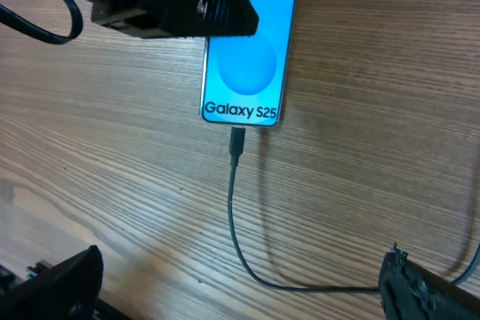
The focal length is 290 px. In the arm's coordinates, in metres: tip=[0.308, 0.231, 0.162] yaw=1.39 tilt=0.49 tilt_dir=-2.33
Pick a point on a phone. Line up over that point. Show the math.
Phone: at (245, 59)
Going straight down, the gripper lands at: (322, 169)
Gap right in the picture ≈ -0.069 m
Gap up in the picture ≈ 0.094 m
Picture right, in the arm's axes = (cos(yaw), sin(yaw)) = (cos(1.39), sin(1.39)) = (0.180, 0.984)
Picture up, in the arm's axes = (-sin(yaw), cos(yaw)) = (-0.984, 0.180)
Move = gap right * picture right + gap up * picture up = -0.069 * (0.180, 0.984) + 0.094 * (-0.984, 0.180) = (-0.105, -0.051) m
New position = tip + move = (0.308, 0.231) + (-0.105, -0.051) = (0.203, 0.180) m
Distance to move = sqrt((-0.105)^2 + (-0.051)^2) = 0.117 m
Lined up before the move (within 0.02 m)? 0.117 >= 0.02, so no
